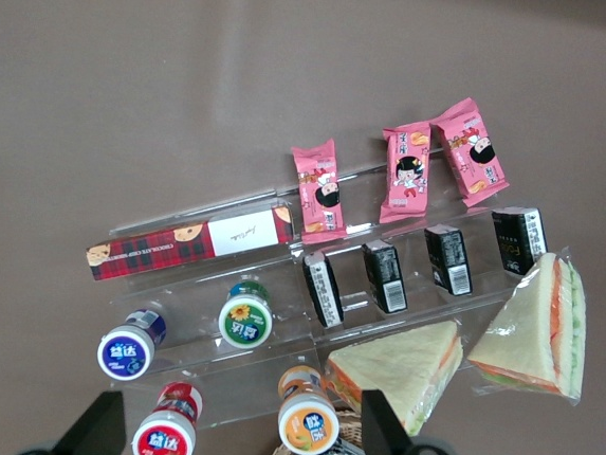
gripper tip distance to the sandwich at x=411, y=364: 27.9 centimetres
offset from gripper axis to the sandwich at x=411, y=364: 14.2 centimetres right and 8.1 centimetres down
